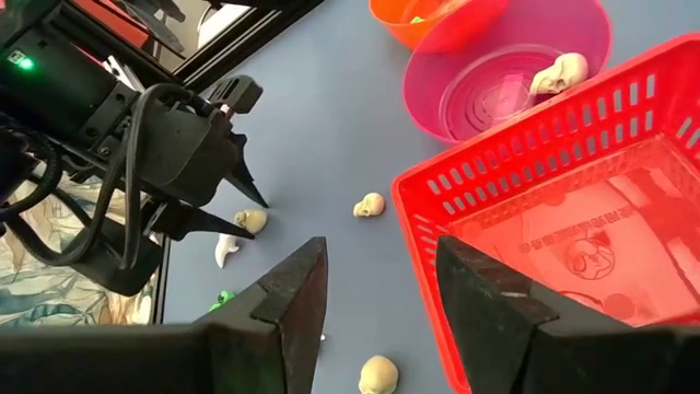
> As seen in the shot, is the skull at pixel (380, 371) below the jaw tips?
Yep.
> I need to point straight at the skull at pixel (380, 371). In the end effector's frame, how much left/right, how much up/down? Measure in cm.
0.8 cm right and 11.0 cm down.
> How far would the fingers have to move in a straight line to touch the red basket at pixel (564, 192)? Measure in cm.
About 15.1 cm.
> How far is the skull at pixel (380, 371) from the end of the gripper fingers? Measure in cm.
About 12.6 cm.
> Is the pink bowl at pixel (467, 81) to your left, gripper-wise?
Nope.
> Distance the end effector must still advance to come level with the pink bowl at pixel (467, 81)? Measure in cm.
About 18.9 cm.
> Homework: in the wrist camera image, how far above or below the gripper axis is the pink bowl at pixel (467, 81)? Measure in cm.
4.3 cm up.
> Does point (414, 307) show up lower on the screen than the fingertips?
Yep.
